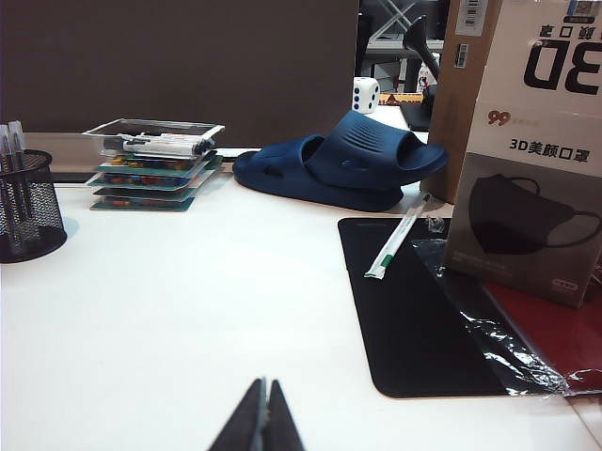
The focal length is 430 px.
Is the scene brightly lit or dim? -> It's brightly lit, with the white tabletop looking almost washed out in places.
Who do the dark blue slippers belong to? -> Can't tell from the photo.
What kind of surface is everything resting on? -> The things are on a smooth white tabletop.
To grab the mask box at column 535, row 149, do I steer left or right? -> right
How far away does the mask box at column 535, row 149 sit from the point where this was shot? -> 349 millimetres
